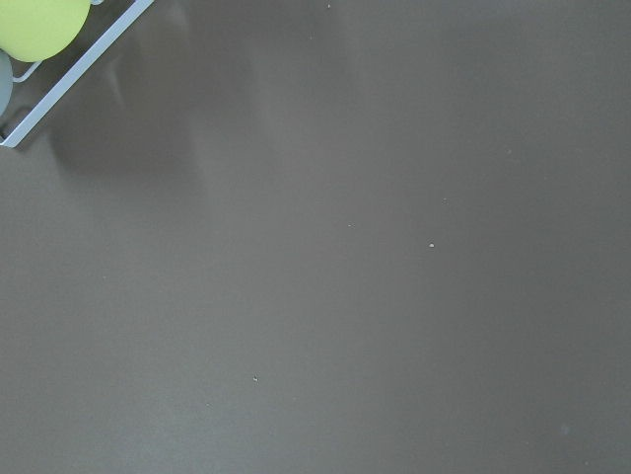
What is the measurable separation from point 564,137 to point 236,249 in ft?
0.910

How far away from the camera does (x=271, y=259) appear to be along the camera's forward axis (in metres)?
0.377

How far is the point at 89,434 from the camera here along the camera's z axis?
1.279 feet

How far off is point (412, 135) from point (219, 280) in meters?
0.196

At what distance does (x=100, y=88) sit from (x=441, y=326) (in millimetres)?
340

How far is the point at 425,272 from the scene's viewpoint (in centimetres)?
37.2

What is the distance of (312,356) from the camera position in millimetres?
379

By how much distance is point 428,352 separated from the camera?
375 mm

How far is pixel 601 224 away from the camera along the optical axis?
0.365 m

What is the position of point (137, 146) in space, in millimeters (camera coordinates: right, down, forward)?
(-146, -76, 377)

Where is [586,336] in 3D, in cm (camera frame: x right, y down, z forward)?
(21.8, 7.8, 36.9)

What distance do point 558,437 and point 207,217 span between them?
13.37 inches

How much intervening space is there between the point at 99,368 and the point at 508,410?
1.122 ft

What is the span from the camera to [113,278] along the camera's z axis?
383mm

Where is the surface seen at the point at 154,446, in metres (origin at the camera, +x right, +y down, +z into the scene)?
(-0.137, 0.175, 0.388)

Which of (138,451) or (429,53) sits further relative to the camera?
(138,451)

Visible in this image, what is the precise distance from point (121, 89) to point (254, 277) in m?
0.189

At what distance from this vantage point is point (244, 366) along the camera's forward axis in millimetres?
382

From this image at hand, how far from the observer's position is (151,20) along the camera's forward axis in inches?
14.62
